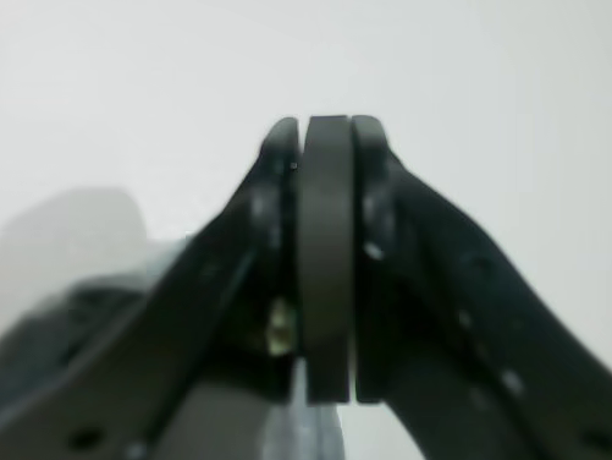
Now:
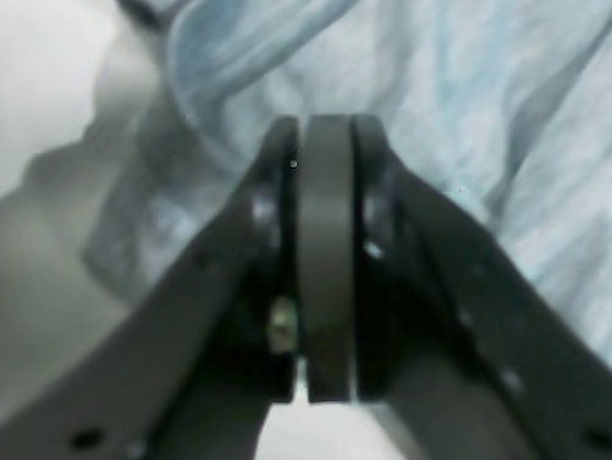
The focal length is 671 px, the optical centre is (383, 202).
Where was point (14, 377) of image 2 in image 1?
out of view
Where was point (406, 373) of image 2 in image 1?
on the gripper
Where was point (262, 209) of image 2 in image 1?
on the gripper
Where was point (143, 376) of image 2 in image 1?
on the gripper
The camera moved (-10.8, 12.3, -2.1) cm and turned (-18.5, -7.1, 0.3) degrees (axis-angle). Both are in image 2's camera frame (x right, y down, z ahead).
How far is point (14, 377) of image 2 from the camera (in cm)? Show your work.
In image 1: out of view, so can't triangulate
Depth by eye: about 18.3 cm
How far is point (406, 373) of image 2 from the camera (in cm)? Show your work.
In image 1: it moves with the camera, so can't triangulate
Depth by eye: about 9.3 cm
